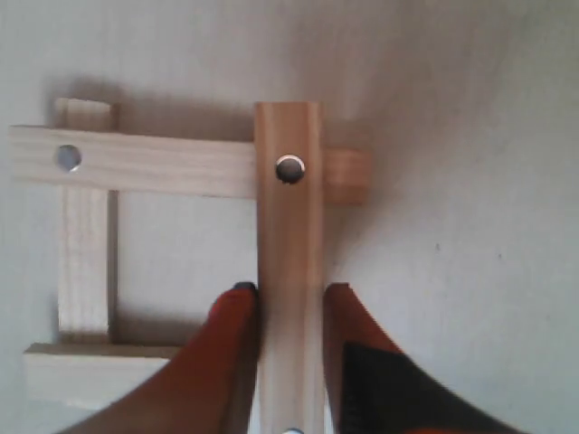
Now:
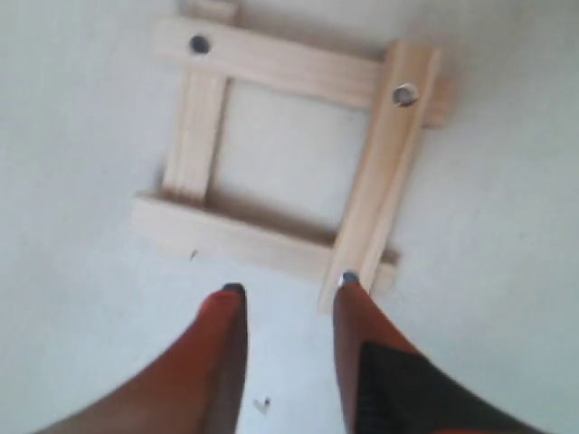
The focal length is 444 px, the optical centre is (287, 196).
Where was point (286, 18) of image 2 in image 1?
[141, 109]
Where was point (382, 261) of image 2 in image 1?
hidden
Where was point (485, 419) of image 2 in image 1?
on the gripper
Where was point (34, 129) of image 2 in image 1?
out of view
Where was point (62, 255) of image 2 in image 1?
out of view
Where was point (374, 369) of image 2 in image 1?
on the gripper
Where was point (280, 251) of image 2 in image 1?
hidden
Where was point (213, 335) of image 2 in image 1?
on the gripper
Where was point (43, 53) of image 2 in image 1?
out of view
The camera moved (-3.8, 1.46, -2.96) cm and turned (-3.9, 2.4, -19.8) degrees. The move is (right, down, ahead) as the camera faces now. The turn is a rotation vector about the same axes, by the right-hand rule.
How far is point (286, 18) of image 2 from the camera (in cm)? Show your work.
Match in image 1: (141, 109)
Lens distortion: small
Without the rotation = (141, 109) rotated by (3.9, -2.4, 19.8) degrees = (162, 27)
Disparity in x = 162 - 286 = -124 px
Pixels from centre = 162 - 287 = -125 px
Depth = (focal length * move right - pixels from centre * move ahead) / disparity = (444 * (-3.8) - (-125) * (-2.96)) / (-124) = (-1687.2 - 370) / (-124) = -2057.2 / (-124) = 16.6 cm
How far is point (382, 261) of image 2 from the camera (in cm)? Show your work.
Match in image 1: hidden, so can't triangulate
Depth ~ 18.3 cm
